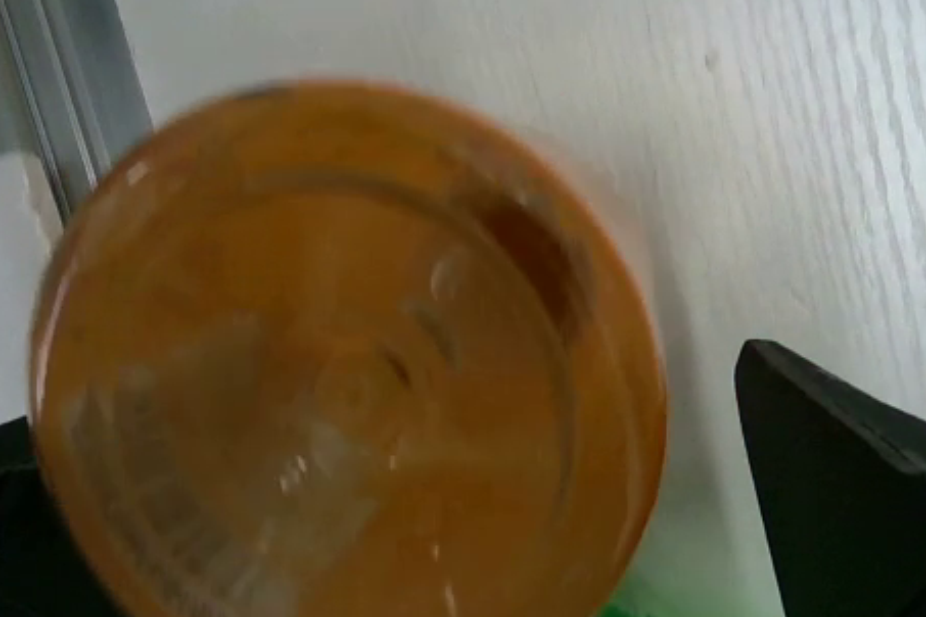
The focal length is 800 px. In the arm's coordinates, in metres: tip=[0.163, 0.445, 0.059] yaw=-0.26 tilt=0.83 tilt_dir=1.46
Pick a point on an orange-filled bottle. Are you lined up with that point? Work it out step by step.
Orange-filled bottle: at (354, 393)
Spot straight below the gripper: (494, 360)
Gap right in the image ≈ -0.001 m
Gap up in the image ≈ 0.009 m, after correcting for the viewing angle (in raw pixels, the point is below the landing spot)
Image right, in the arm's axes = (cos(yaw), sin(yaw)) = (cos(-0.26), sin(-0.26)) = (0.966, -0.257)
Image up, in the arm's axes = (-sin(yaw), cos(yaw)) = (0.257, 0.966)
Move = gap right · image right + gap up · image up = -0.001 · (0.966, -0.257) + 0.009 · (0.257, 0.966) = (0.001, 0.009) m
Target = tip + move = (0.163, 0.445) + (0.001, 0.009) = (0.164, 0.454) m
Distance to move = √(0.001² + 0.009²) = 0.009 m
Lined up (within 0.02 m)? 0.009 < 0.02, so yes
